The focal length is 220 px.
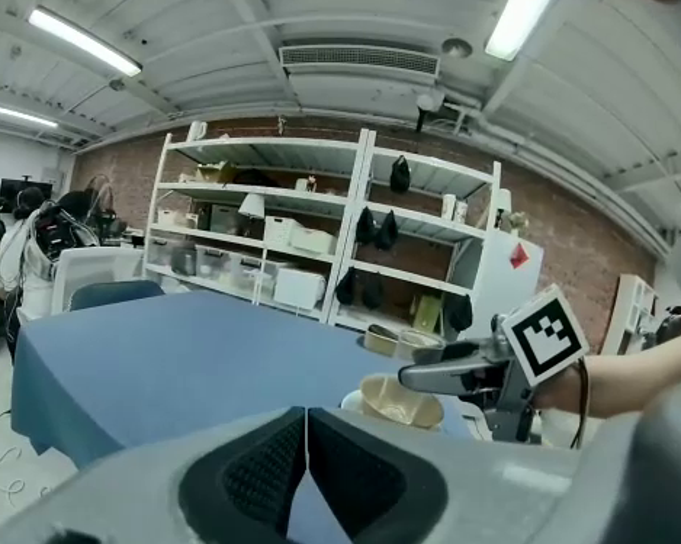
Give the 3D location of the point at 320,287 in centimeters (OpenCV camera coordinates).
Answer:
(-14.6, 11.5, 158.2)

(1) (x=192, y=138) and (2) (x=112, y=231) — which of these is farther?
(2) (x=112, y=231)

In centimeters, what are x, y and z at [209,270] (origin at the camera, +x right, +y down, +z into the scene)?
(-113.6, -3.6, 171.1)

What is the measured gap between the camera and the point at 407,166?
148.6 centimetres

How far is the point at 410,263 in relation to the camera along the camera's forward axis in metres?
2.171

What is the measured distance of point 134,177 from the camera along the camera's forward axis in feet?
8.082

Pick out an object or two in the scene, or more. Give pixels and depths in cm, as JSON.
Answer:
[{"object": "plate", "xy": [352, 401], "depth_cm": 28.9}]

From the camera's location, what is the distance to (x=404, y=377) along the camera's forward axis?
0.226 m

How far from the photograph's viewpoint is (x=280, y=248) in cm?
163.8

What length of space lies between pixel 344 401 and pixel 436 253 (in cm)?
212.6

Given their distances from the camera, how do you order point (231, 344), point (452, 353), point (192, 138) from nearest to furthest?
1. point (452, 353)
2. point (231, 344)
3. point (192, 138)

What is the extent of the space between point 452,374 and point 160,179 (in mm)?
2663

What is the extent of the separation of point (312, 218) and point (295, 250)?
0.730 metres

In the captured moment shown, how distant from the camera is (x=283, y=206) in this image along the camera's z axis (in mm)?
2174

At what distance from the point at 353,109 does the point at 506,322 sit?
2552mm

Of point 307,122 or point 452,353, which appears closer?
point 452,353

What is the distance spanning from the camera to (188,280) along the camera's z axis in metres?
1.676

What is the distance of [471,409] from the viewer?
5.157 ft
